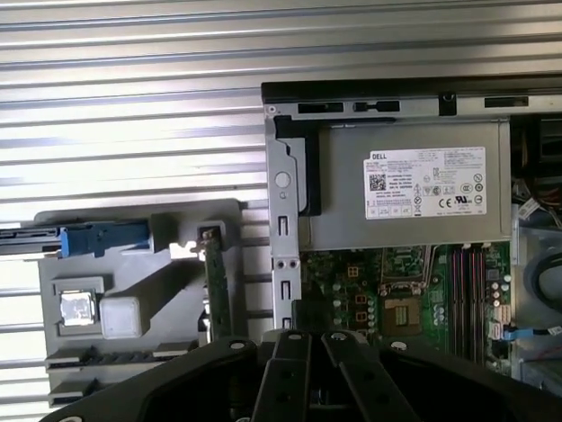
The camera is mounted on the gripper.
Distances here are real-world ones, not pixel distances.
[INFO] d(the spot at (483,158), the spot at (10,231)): 12.0 inches
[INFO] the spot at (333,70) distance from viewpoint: 14.7 inches
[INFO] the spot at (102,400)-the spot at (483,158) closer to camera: The spot at (102,400)
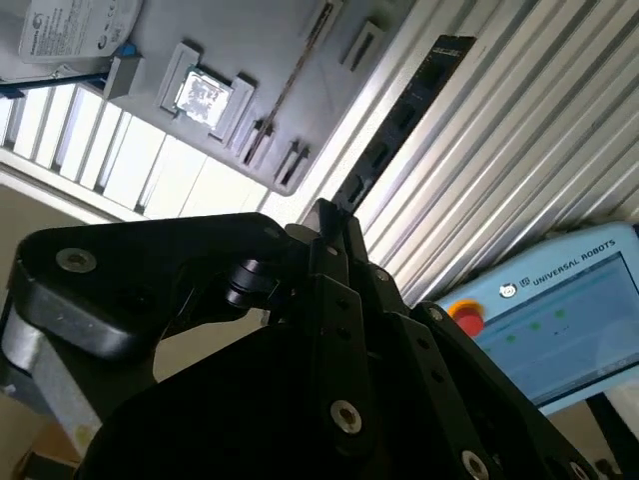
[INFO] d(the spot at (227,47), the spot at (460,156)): 8.6 inches
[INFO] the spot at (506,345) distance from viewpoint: 16.6 inches
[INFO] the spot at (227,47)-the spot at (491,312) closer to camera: The spot at (227,47)
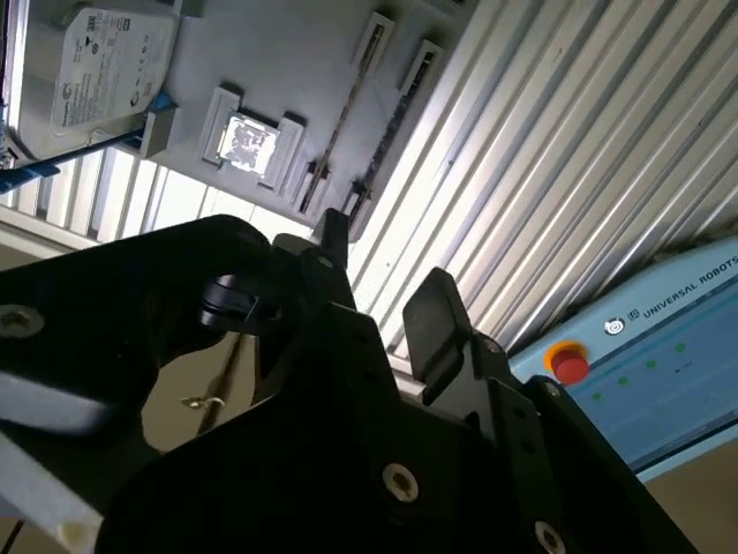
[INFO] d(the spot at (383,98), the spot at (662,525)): 11.6 inches
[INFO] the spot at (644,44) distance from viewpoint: 12.3 inches
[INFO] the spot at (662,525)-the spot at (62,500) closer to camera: The spot at (62,500)
